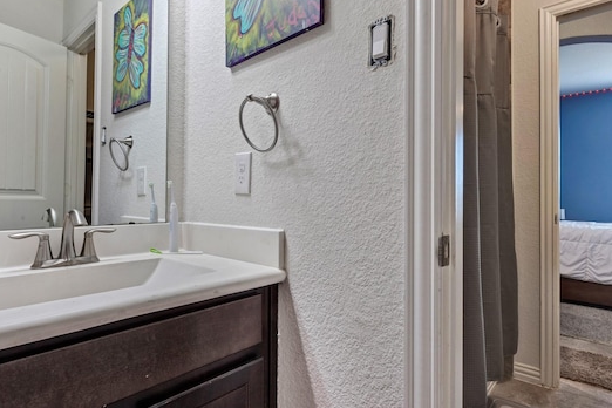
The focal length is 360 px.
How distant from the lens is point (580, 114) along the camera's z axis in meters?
4.98

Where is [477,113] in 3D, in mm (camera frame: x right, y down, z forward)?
(667, -354, 1371)

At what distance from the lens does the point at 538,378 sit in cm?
180

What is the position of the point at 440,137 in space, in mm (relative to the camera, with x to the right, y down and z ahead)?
(276, -137, 729)

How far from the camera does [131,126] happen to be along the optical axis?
1.32 meters

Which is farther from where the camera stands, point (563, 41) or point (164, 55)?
point (563, 41)

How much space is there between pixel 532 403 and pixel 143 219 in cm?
185

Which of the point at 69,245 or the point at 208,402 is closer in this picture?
the point at 208,402

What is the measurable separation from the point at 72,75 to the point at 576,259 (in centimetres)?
364

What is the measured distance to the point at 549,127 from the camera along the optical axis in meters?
1.74

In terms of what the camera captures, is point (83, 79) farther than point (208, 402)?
Yes

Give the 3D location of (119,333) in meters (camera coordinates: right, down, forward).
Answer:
(-0.35, 0.24, 0.70)

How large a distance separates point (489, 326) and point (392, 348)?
85 centimetres

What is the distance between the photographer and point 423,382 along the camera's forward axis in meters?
0.75

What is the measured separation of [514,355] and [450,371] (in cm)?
137

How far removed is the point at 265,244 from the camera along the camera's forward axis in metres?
1.05

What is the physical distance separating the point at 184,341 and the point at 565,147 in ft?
19.8

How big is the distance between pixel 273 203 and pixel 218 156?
12.2 inches

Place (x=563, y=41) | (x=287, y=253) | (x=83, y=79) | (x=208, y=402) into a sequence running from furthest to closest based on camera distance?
(x=563, y=41) > (x=83, y=79) > (x=287, y=253) > (x=208, y=402)

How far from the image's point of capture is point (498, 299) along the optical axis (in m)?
1.44

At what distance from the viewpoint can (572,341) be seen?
2290mm

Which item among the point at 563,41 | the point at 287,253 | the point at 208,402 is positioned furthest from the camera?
the point at 563,41

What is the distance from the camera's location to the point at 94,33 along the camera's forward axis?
1.23m
